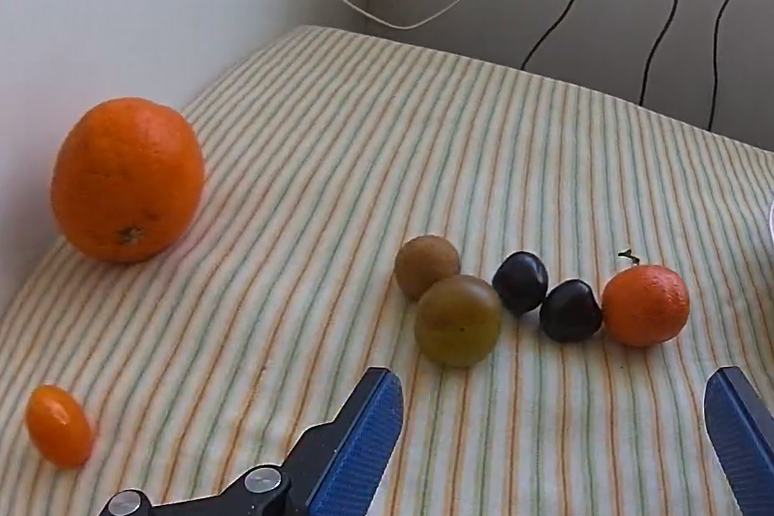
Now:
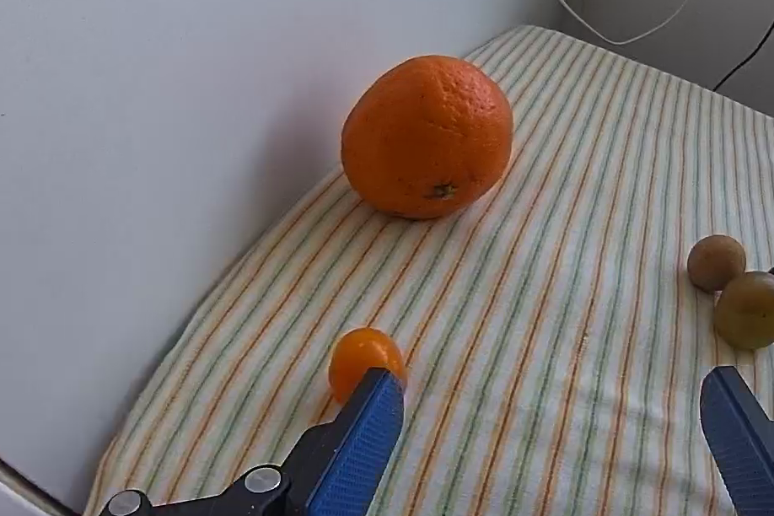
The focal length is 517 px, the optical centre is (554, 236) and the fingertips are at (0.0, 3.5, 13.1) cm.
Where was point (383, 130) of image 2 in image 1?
[64, 184]
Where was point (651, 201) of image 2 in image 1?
[377, 203]
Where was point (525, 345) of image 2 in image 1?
[202, 385]
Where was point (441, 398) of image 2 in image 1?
[123, 446]
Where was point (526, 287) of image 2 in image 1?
[212, 322]
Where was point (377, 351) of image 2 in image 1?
[55, 408]
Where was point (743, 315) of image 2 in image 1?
[437, 330]
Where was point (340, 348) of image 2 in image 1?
[31, 409]
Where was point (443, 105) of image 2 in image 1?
[103, 154]
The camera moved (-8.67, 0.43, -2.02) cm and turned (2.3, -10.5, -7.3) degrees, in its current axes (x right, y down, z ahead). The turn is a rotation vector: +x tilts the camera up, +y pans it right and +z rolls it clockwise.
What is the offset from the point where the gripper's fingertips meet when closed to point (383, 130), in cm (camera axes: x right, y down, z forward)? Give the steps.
Match in image 1: (64, 184)
Lens distortion: too large to triangulate
Depth by eye: about 17.3 cm
Right of the camera: about -6.0 cm
Down from the camera: about -3.8 cm
From the fingertips = (right, down, depth) - fingertips = (-6.0, -3.8, 17.3) - (0.0, 3.5, 13.1) = (-6.0, -7.3, 4.2) cm
If I closed now, would that point be between the fingertips? no
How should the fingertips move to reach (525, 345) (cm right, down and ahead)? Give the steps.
Match in image 1: (202, 385)
Lens distortion: too large to triangulate
Depth by eye: about 17.7 cm
Right of the camera = (x - centre x) * depth / focal length = (525 - 554) * 17.7 / 517 = -1.0 cm
Down from the camera = (y - centre y) * depth / focal length = (345 - 236) * 17.7 / 517 = 3.7 cm
From the fingertips = (right, down, depth) - fingertips = (-1.0, 3.7, 17.7) - (0.0, 3.5, 13.1) = (-1.0, 0.2, 4.6) cm
If I closed now, would that point be between the fingertips? no
